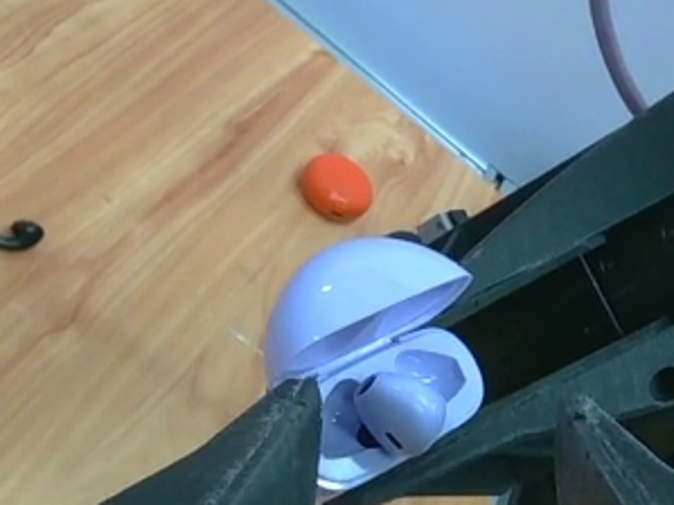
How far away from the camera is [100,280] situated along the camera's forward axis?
466 millimetres

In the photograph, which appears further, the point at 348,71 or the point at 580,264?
the point at 348,71

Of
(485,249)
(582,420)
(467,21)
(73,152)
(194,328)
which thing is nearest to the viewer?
(582,420)

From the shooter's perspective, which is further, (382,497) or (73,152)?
(73,152)

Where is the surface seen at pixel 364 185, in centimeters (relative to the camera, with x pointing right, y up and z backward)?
(1.9, 4.4, -59.9)

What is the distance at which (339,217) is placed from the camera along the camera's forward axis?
586mm

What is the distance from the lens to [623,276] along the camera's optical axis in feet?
0.717

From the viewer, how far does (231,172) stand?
1.861 feet

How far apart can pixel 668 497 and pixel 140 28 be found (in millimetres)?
566

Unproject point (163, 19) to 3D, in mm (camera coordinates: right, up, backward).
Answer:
(-116, 158, -624)

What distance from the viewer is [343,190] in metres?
0.585

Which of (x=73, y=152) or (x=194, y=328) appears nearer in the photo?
(x=194, y=328)

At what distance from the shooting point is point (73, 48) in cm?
55.9

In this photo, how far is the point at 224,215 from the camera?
0.541m

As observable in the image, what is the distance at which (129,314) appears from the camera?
0.463 m

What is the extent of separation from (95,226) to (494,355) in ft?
1.000

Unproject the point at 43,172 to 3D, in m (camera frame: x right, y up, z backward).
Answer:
(-0.154, 0.042, -0.490)

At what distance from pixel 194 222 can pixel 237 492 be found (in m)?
0.437

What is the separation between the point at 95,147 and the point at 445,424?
0.396 m

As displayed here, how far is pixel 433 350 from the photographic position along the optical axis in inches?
6.78

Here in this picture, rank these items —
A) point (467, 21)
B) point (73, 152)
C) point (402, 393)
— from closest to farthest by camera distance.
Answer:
point (402, 393) < point (73, 152) < point (467, 21)

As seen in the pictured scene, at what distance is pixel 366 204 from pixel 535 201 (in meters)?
0.395

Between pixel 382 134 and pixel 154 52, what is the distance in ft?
0.585
